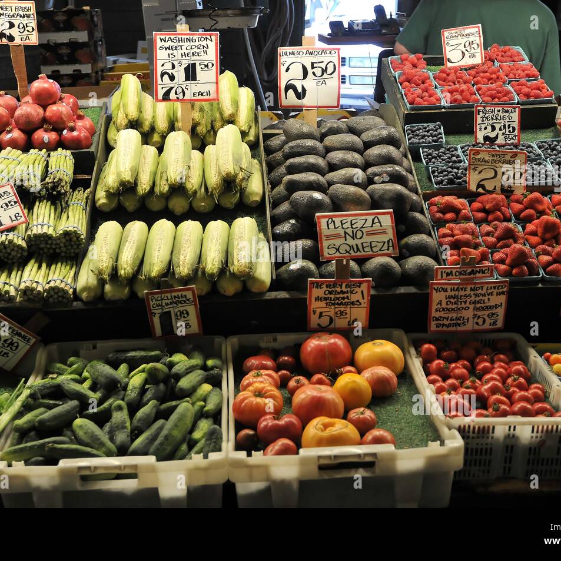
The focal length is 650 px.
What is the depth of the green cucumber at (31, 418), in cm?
208.8
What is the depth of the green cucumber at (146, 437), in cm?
199.1
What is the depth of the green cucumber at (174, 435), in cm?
201.8
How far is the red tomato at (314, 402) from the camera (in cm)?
214.5
